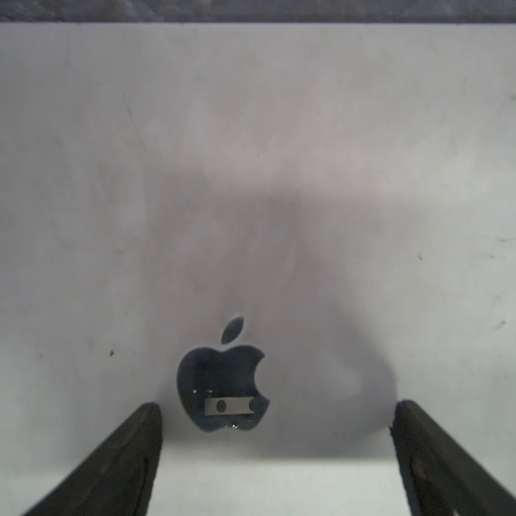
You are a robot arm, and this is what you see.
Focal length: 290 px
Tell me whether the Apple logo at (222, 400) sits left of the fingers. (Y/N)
Y.
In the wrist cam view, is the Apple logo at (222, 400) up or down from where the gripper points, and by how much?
Up: 0.3 cm.
